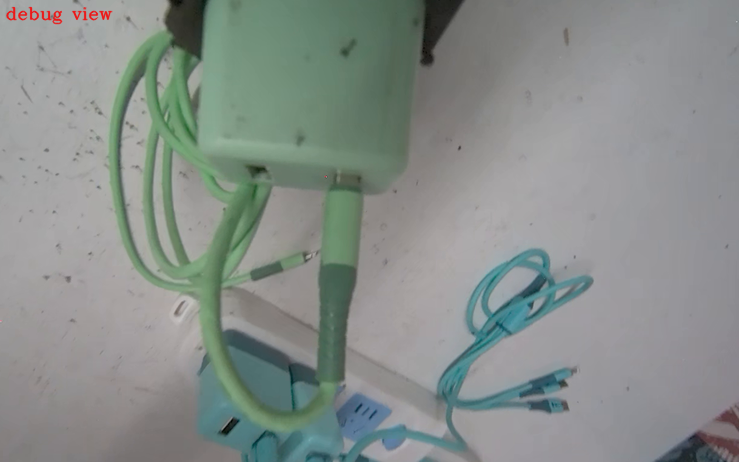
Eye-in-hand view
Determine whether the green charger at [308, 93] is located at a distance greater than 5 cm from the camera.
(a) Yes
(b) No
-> (a)
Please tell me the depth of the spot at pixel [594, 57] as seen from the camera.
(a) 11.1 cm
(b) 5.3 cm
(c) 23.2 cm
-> (c)
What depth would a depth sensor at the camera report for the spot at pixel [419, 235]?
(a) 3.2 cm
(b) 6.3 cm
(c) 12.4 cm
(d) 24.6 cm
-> (d)
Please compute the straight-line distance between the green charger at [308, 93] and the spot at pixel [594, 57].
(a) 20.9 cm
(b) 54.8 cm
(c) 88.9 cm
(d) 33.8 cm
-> (a)
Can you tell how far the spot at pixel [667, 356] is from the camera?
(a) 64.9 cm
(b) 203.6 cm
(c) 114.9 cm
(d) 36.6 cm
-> (d)
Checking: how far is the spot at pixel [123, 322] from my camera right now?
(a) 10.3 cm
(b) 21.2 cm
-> (b)
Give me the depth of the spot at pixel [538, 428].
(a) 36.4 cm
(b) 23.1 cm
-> (a)
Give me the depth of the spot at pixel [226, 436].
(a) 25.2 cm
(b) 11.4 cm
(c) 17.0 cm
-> (c)
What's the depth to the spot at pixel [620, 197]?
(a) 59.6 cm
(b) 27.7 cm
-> (b)
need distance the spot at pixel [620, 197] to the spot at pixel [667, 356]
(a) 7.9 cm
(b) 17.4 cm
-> (b)
